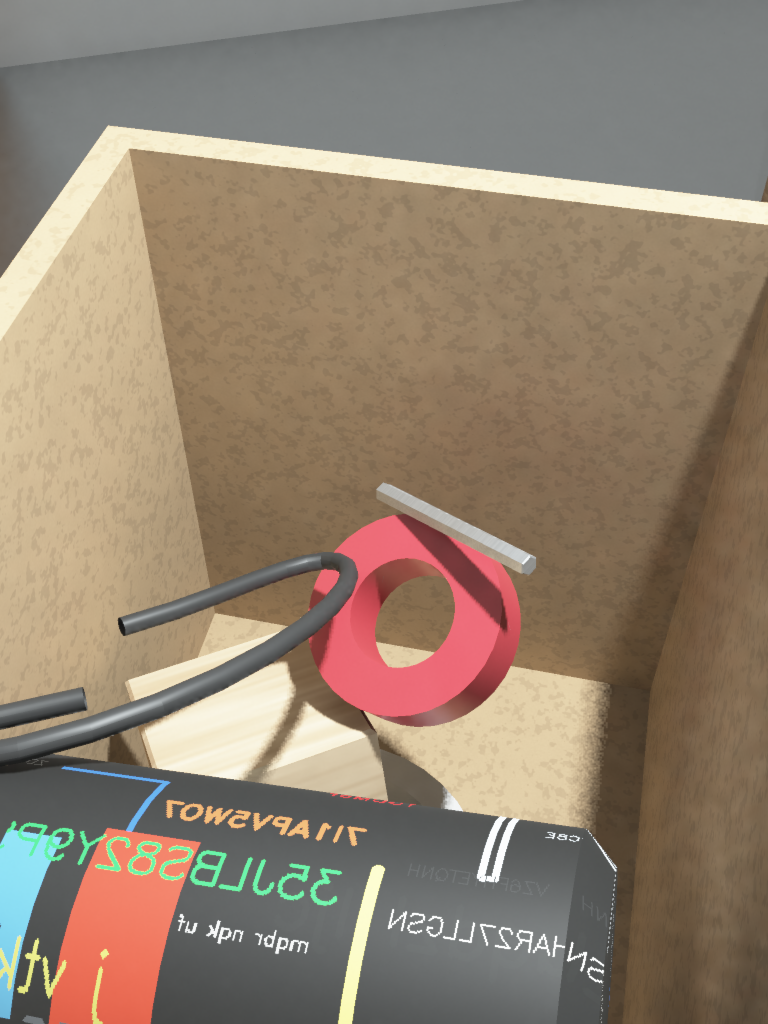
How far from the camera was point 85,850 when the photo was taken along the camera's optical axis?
20.7cm

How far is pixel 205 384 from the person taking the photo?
15.55 inches

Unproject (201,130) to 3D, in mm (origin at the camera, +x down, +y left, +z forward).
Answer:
(-765, 366, 2374)

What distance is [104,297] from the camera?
1.088 ft

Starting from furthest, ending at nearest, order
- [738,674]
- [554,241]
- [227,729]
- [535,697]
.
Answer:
[535,697], [227,729], [554,241], [738,674]

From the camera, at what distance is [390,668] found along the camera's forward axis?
0.33 m

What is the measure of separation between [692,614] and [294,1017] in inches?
8.77

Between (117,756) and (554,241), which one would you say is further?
(117,756)

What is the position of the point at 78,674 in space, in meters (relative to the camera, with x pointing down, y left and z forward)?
(0.049, 0.092, 0.357)

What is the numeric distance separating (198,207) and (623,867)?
26.6 cm

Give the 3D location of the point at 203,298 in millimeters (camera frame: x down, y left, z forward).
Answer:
(-66, 56, 367)

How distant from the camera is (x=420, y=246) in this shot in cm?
33.5

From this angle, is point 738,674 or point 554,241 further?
point 554,241

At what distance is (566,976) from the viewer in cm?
18.2

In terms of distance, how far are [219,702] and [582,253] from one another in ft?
0.55

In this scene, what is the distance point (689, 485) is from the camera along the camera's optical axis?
381 millimetres

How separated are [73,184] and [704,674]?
21.7 centimetres

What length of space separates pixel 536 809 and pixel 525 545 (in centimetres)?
9.8

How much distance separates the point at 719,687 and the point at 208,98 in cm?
238.5

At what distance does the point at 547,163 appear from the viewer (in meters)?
2.29

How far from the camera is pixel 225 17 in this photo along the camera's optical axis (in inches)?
102.09

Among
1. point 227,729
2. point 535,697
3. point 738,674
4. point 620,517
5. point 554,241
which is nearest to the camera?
point 738,674

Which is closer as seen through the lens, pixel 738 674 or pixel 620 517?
pixel 738 674
